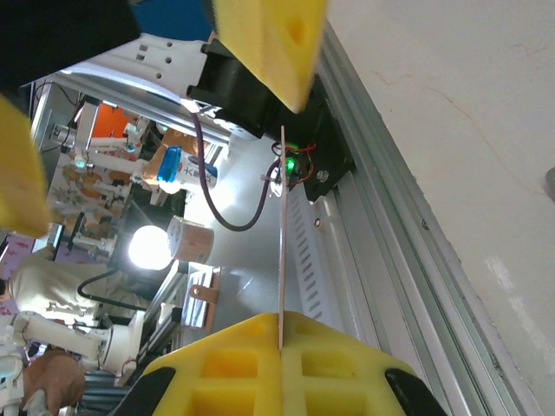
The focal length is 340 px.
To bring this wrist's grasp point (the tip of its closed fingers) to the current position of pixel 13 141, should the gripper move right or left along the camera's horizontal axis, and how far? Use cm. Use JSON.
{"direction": "left", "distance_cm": 7.7}

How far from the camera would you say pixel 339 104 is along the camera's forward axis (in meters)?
0.399

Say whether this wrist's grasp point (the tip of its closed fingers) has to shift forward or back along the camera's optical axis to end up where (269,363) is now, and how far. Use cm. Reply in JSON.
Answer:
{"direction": "back", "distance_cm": 2.9}

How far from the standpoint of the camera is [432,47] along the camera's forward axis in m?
0.289

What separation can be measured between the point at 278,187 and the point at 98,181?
14.796 feet

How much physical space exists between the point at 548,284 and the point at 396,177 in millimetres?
136

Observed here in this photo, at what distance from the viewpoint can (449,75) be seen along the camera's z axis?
263 millimetres

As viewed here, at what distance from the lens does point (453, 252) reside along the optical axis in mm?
218

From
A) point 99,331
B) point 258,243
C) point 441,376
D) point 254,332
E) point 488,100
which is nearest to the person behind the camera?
point 254,332

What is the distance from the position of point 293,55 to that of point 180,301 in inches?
28.94

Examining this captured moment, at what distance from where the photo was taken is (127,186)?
434.1 centimetres

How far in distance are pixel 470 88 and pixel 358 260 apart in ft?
0.514

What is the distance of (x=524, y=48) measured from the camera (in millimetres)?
215

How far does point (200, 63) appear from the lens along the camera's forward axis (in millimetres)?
337

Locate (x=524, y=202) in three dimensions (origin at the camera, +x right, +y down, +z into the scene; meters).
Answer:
(0.139, -0.003, 0.189)

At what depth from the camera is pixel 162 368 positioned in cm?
6.3

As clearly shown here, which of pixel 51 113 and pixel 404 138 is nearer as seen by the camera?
pixel 404 138

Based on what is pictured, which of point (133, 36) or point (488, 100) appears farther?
point (488, 100)

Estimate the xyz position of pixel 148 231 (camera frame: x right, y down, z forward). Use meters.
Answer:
(-0.366, 0.068, 0.979)

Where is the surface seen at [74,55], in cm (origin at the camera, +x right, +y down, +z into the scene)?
(-7.6, -5.8, 12.7)

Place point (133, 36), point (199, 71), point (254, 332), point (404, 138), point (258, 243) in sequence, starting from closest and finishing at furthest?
1. point (254, 332)
2. point (133, 36)
3. point (404, 138)
4. point (199, 71)
5. point (258, 243)

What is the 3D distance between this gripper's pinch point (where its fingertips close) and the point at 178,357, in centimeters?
3.4

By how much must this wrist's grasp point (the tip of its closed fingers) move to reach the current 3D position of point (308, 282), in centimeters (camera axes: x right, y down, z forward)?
(3.2, 4.3, 25.7)

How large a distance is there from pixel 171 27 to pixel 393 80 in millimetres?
445

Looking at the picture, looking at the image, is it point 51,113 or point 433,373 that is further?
point 51,113

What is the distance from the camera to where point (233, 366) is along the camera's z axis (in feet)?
0.238

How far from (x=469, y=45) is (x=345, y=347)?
27.2 cm
